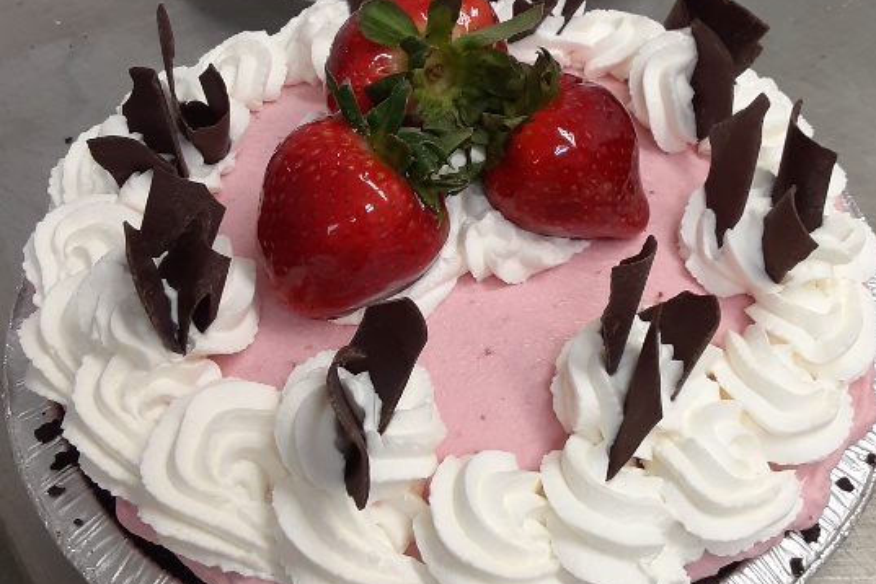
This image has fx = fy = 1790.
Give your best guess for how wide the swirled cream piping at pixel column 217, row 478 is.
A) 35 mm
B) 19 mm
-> A
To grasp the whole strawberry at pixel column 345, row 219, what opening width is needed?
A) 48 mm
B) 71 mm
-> A
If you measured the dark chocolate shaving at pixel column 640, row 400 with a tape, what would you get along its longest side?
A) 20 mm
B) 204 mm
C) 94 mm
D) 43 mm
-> D
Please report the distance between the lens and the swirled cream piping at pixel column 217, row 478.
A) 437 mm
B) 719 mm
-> A
